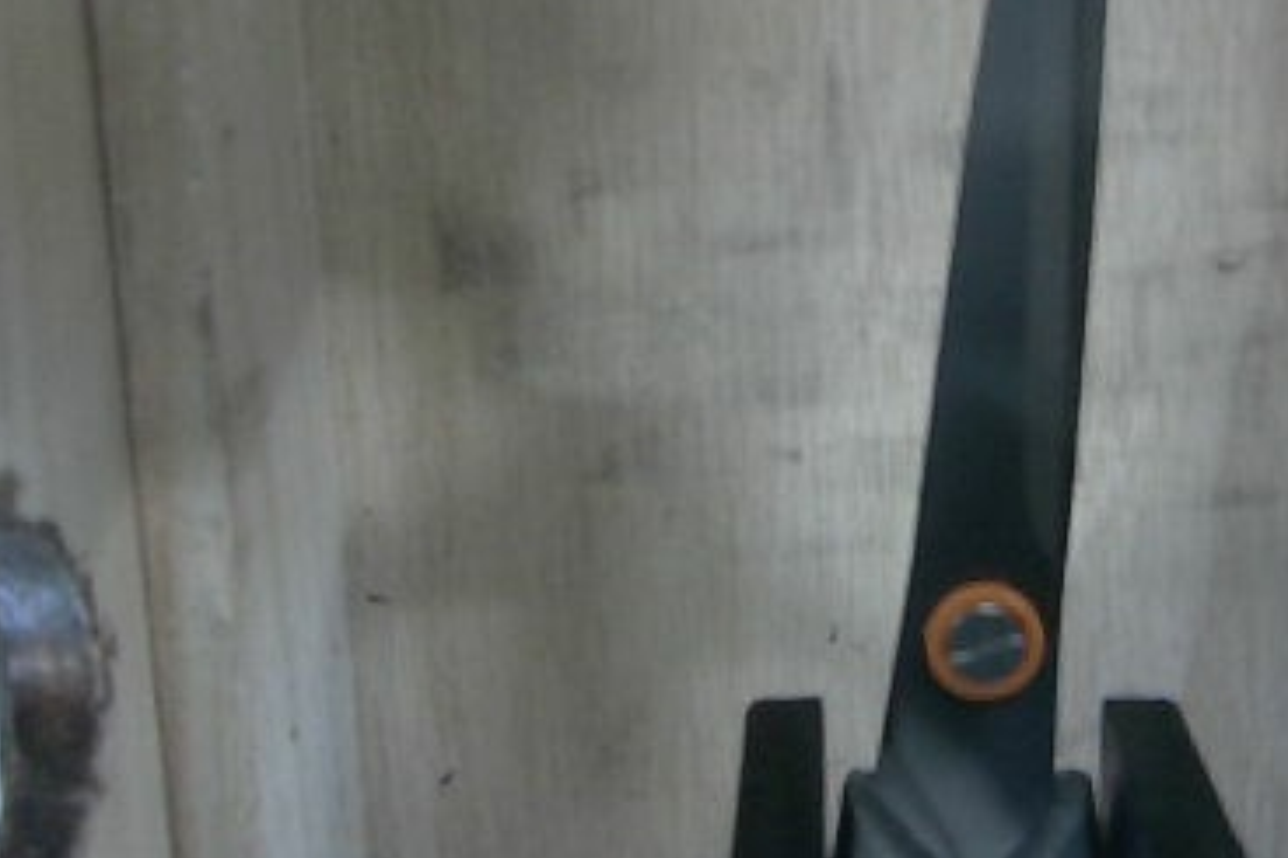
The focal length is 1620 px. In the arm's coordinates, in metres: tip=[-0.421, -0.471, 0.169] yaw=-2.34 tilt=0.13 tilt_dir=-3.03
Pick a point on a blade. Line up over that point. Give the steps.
Blade: at (960, 765)
Spot straight below the gripper: (960, 800)
Gap right in the picture ≈ -0.003 m
Gap up in the picture ≈ 0.014 m
Picture right, in the arm's axes = (cos(yaw), sin(yaw)) = (cos(-2.34), sin(-2.34)) = (-0.696, -0.718)
Picture up, in the arm's axes = (-sin(yaw), cos(yaw)) = (0.718, -0.696)
Move = gap right × picture right + gap up × picture up = -0.003 × (-0.696, -0.718) + 0.014 × (0.718, -0.696) = (0.012, -0.008) m
Target = tip + move = (-0.421, -0.471) + (0.012, -0.008) = (-0.409, -0.479) m
Distance to move = √(0.012² + (-0.008)²) = 0.014 m
Lined up to begin with (within 0.02 m)? 0.014 < 0.02, so yes
